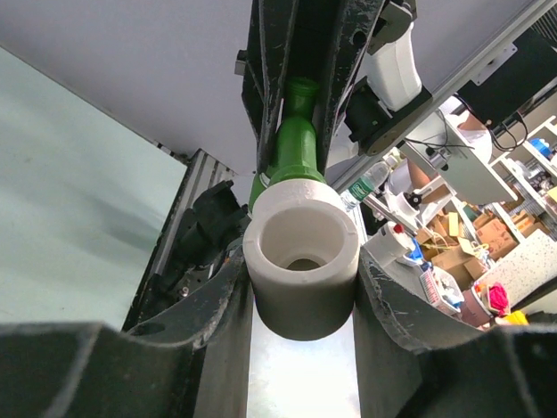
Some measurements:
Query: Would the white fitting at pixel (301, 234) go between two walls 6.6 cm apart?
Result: Yes.
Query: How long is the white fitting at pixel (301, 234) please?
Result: 0.052 m.
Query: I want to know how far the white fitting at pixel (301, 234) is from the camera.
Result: 0.120 m.
